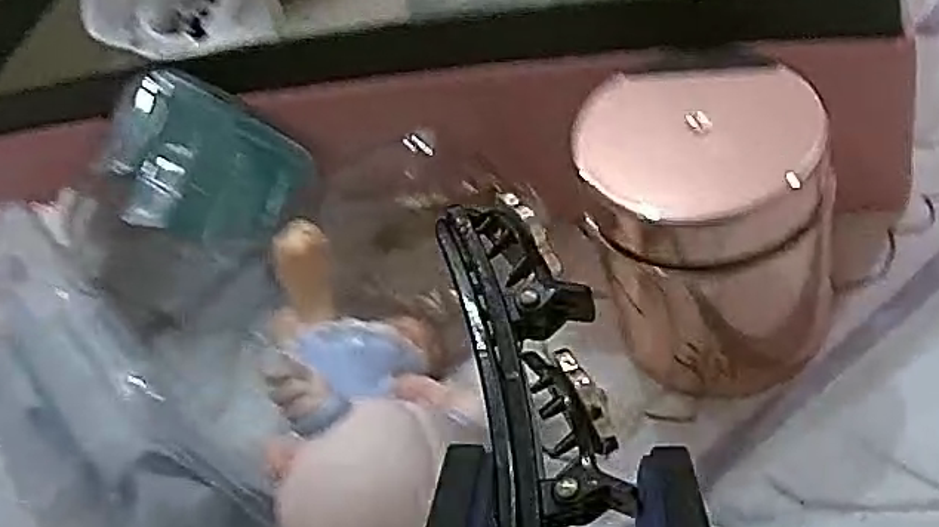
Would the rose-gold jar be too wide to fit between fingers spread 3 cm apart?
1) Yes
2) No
1) Yes
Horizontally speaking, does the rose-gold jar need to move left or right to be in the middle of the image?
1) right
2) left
2) left
